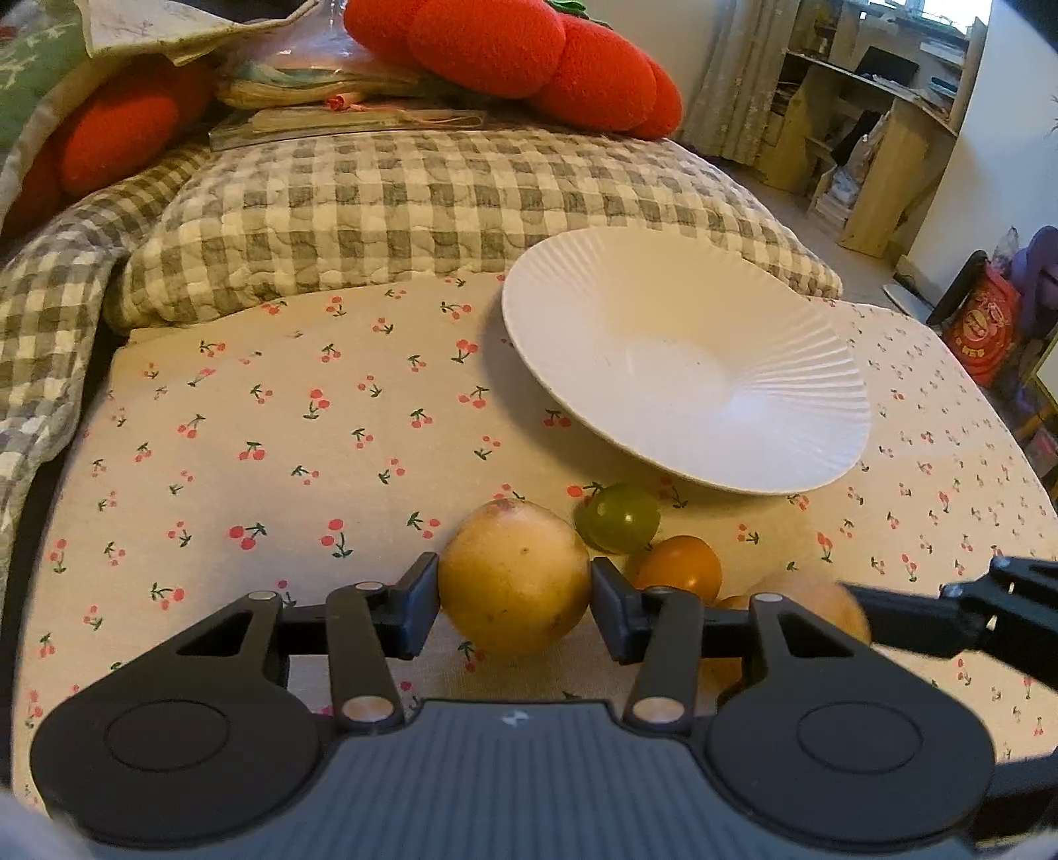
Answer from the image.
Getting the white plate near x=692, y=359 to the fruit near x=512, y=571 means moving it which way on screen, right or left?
left
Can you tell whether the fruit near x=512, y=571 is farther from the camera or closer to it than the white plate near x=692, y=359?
closer
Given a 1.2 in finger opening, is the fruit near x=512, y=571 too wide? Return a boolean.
True
